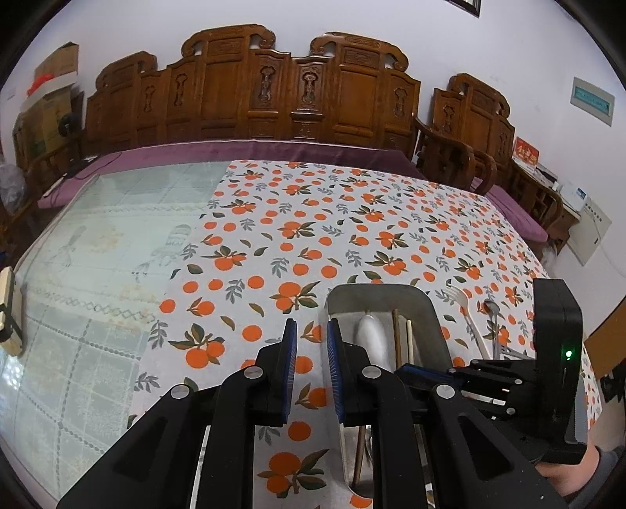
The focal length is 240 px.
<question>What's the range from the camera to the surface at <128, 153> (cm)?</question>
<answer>96.3</answer>
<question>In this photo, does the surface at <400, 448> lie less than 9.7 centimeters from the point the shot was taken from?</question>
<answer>yes</answer>
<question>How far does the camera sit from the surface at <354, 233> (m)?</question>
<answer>0.407</answer>
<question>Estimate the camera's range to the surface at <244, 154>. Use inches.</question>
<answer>36.0</answer>
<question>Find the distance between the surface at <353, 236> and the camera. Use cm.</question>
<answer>40.1</answer>
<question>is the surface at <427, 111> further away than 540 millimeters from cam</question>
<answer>yes</answer>
